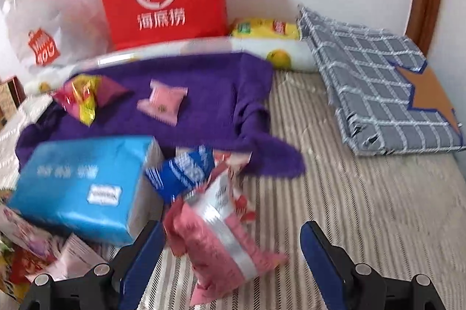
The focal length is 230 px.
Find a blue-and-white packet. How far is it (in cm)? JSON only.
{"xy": [182, 174], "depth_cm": 15.4}
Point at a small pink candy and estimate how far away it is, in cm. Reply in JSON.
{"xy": [162, 101], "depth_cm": 26.2}
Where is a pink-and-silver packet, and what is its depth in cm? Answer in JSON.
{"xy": [221, 241], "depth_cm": 12.5}
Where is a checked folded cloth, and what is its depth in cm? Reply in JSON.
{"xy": [383, 82], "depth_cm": 27.3}
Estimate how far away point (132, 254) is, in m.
0.079
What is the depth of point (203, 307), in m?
0.145
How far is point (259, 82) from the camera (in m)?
0.287
